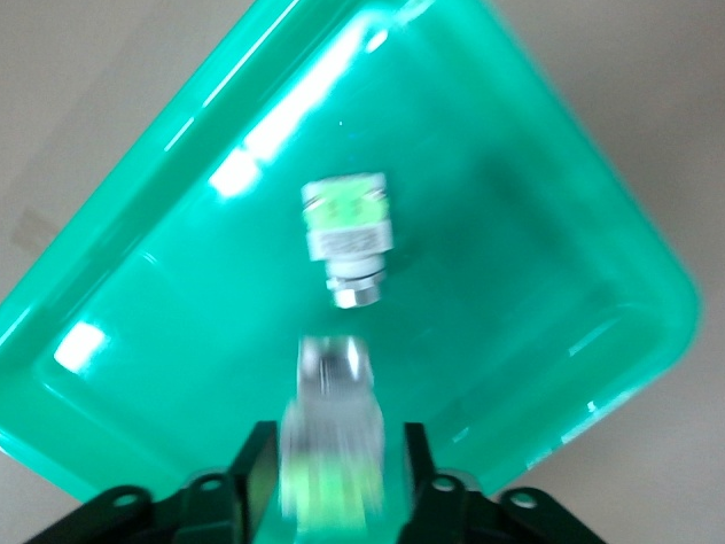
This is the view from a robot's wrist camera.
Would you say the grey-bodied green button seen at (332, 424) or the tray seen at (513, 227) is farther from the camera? Looks like the tray.
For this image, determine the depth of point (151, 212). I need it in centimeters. Close to 21.7 centimeters.
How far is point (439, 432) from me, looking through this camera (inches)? Approximately 10.7 inches.
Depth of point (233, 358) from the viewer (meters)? 0.256 meters.
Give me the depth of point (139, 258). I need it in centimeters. I'd estimate 23.4 centimeters.
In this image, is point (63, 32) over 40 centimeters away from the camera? no
